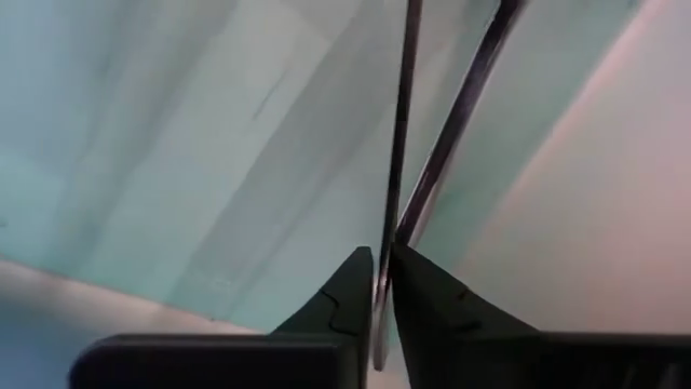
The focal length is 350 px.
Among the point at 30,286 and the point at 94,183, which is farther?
the point at 30,286

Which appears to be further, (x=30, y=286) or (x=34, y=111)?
(x=30, y=286)

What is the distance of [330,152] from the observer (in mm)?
101

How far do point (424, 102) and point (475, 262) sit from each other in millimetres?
58

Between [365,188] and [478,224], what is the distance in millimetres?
38

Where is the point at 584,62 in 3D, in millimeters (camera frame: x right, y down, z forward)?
(58, -34, 86)

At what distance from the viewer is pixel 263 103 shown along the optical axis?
9.4 cm

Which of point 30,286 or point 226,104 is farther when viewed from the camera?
point 30,286

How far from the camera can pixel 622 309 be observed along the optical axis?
0.414 feet

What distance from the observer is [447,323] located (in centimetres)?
6.1

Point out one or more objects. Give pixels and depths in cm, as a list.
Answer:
- thin metal utensil handle (398,162): 10.1 cm

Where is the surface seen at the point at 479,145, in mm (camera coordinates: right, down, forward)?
(37, -15, 98)

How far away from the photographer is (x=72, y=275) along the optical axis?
0.424 ft

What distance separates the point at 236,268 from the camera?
0.407ft

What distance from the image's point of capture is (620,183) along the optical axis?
0.332 feet

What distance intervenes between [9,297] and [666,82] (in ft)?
0.753

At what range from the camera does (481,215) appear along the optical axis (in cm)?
10.9
